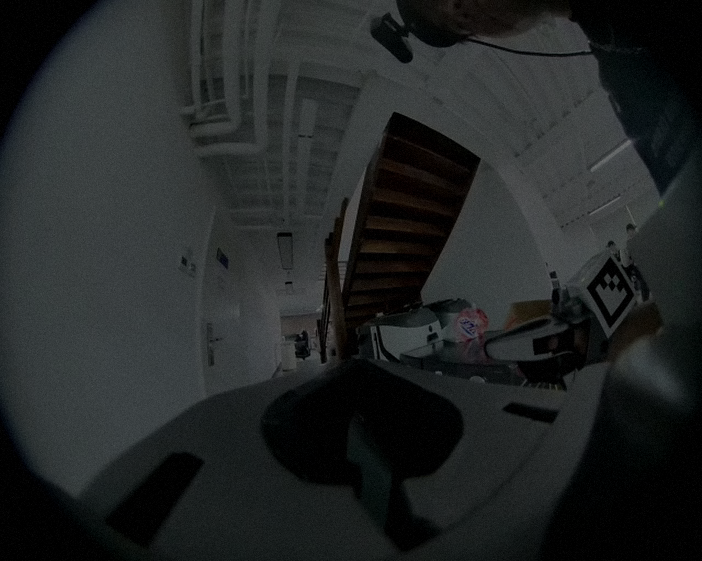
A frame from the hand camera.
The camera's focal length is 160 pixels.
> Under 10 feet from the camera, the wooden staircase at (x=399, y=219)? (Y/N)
Y
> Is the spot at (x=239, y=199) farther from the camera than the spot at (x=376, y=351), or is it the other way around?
spot at (x=239, y=199)
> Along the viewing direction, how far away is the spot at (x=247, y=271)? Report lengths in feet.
7.5
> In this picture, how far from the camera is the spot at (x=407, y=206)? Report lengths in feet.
5.2
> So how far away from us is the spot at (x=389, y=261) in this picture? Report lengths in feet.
6.9
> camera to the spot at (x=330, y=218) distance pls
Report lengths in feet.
6.8
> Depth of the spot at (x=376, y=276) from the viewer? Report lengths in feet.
7.4
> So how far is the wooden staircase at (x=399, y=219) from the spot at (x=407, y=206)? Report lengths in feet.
0.6
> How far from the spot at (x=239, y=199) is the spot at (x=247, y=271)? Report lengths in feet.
3.8
